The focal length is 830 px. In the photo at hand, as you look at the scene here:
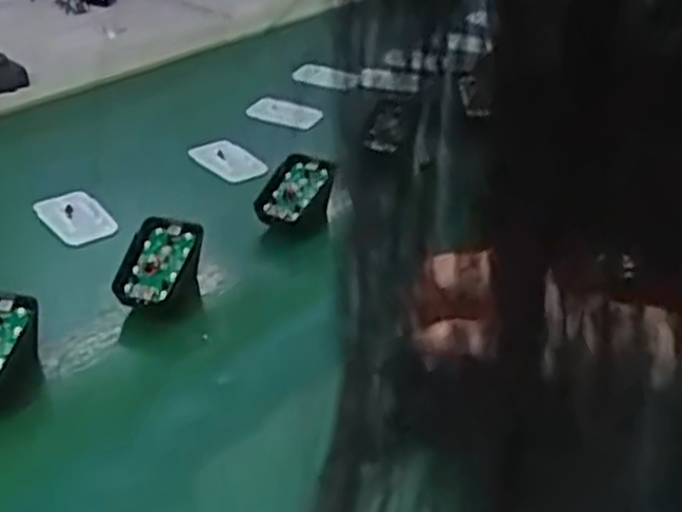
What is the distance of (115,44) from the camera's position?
936 millimetres

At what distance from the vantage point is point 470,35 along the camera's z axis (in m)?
1.123

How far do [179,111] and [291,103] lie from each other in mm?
193

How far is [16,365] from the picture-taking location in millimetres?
471

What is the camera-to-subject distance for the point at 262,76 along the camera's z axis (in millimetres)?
1059

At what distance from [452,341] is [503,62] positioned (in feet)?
1.475

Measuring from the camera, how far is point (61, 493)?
465 millimetres

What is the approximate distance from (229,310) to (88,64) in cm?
45.1

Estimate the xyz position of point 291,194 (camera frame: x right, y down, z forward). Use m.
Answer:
(-0.039, -0.048, 0.642)

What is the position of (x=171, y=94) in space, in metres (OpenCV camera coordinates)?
(-0.197, -0.187, 0.955)

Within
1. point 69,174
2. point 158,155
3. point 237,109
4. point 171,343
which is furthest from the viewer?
point 237,109

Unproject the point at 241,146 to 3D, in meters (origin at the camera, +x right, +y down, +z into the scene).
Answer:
(-0.089, -0.098, 0.743)

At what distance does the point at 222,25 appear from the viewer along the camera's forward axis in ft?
3.215

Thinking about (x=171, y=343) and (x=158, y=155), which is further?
(x=158, y=155)

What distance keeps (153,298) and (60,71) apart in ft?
1.415

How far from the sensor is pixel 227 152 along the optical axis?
734 millimetres

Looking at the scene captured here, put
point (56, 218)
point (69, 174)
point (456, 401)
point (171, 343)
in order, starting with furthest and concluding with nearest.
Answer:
point (69, 174)
point (56, 218)
point (171, 343)
point (456, 401)

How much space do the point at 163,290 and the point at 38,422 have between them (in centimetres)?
11.3

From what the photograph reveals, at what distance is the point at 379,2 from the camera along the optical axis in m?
1.223

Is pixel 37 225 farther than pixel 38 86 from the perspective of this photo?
No

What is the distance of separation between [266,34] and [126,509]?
71.5 centimetres

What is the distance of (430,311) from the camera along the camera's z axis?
473 mm

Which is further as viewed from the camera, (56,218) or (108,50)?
(108,50)
